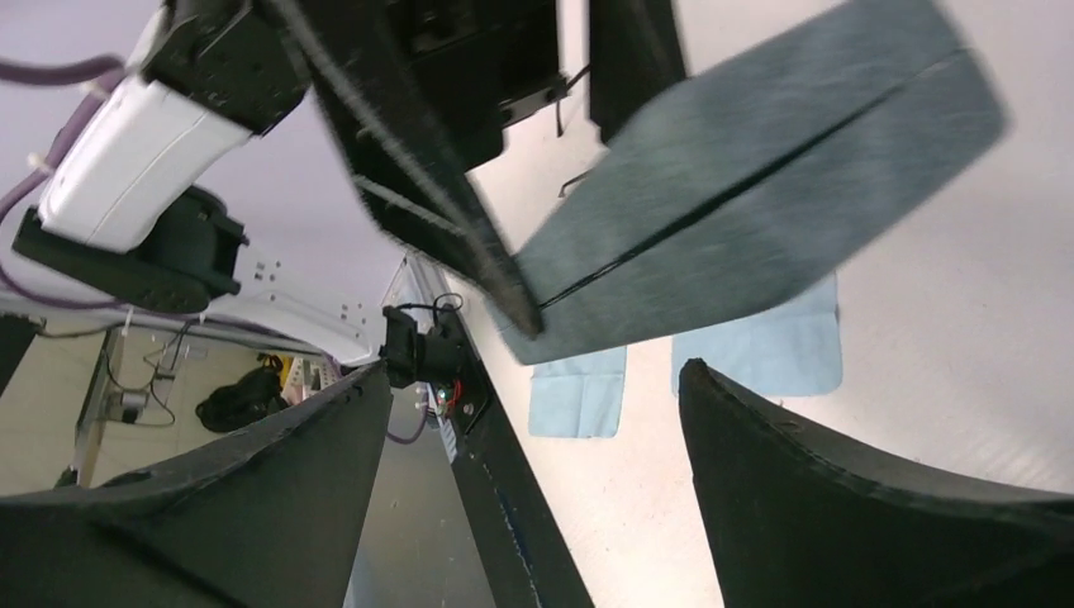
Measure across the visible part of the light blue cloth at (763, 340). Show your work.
Physical size ≈ 12.9 cm
Opposite edges: (673, 347), (838, 335)
Size in pixels = √((838 - 673)² + (347 - 335)²) = 165 px
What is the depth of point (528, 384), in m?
0.602
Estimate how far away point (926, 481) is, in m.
0.071
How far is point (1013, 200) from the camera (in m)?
0.297
